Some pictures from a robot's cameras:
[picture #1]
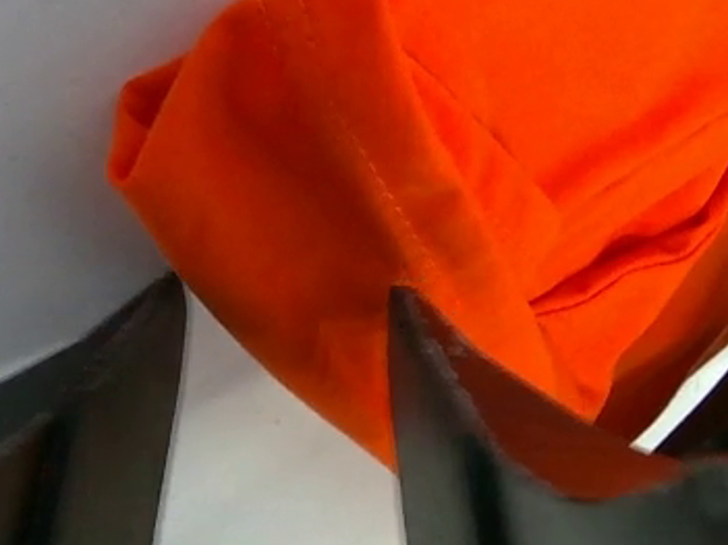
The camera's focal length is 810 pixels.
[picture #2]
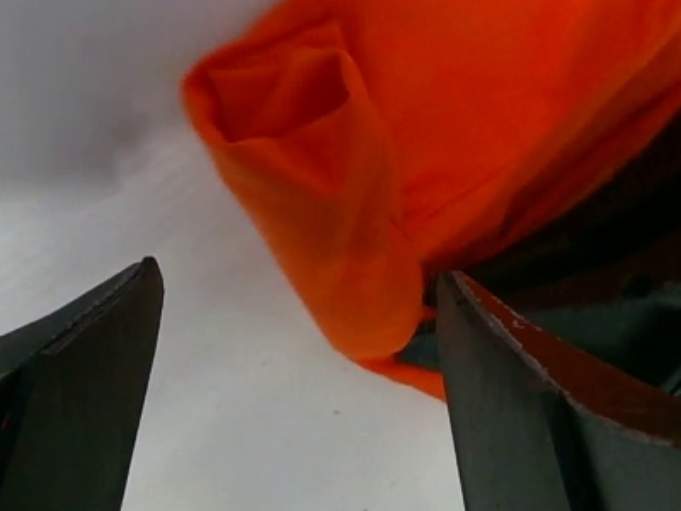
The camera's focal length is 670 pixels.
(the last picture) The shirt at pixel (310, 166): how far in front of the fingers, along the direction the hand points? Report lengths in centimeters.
2.4 centimeters
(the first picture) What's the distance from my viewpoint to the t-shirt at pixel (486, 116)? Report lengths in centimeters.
16.9 centimeters
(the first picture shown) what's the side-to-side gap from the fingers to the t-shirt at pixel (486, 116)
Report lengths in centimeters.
4.1 centimeters to the right
